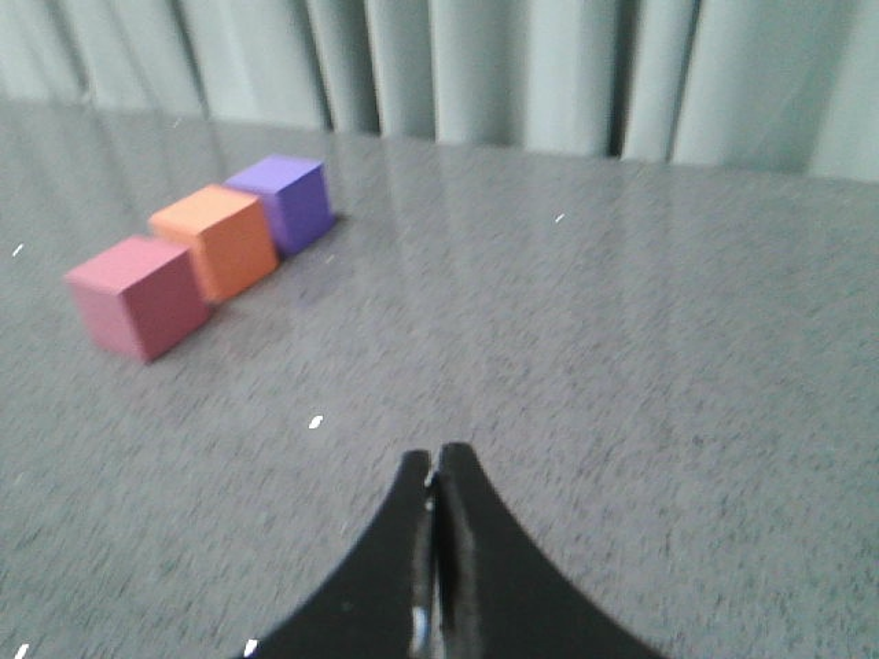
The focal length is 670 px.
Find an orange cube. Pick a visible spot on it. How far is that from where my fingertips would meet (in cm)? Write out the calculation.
Where the fingertips would meet: at (452, 499), depth ~ 11.7 cm
Orange cube: at (221, 223), depth ~ 50.4 cm
Ahead = object depth - fingertip depth = 50.4 - 11.7 = 38.7 cm
Right of the fingertips ~ -16.1 cm
Down from the fingertips ~ -9.9 cm
Straight-line distance = sqrt(ahead**2 + right**2 + down**2) = sqrt(38.7**2 + (-16.1)**2 + (-9.9)**2) = 43.1 cm
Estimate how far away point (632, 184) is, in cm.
61.7
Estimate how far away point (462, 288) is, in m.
0.505
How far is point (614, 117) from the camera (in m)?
0.682
